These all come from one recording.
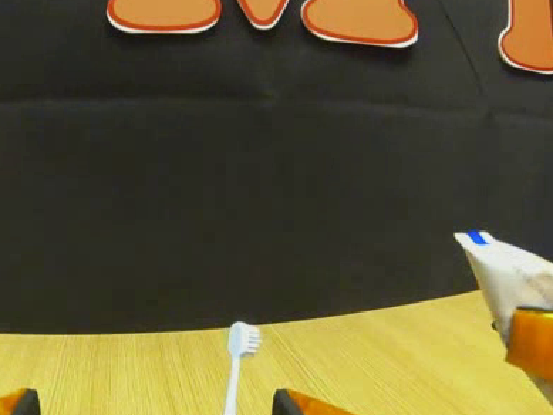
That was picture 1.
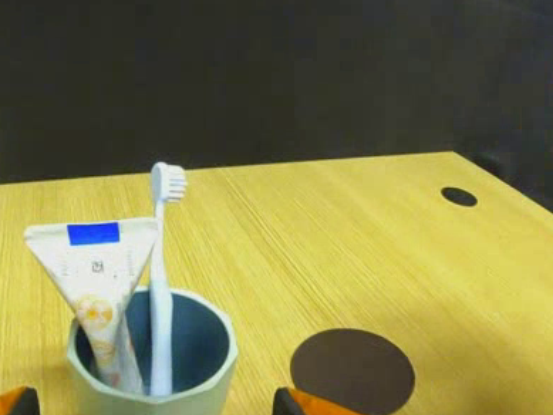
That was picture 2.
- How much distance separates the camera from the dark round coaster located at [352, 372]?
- approximately 12.6 inches
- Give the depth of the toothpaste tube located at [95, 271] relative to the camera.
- approximately 5.9 inches
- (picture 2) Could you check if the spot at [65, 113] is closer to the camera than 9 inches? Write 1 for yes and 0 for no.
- 0
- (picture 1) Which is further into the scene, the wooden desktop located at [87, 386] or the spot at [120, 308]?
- the spot at [120, 308]
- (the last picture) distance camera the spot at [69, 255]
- approximately 5.8 inches
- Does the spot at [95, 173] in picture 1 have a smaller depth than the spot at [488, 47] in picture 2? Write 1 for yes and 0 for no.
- 1
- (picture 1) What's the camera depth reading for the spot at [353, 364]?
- approximately 19.8 inches
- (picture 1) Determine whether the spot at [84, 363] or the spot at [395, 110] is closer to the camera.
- the spot at [84, 363]
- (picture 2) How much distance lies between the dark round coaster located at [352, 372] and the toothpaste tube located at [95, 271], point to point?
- approximately 9.4 inches
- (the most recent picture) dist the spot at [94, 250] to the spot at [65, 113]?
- approximately 14.2 inches
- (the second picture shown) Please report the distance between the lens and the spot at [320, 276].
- approximately 16.7 inches
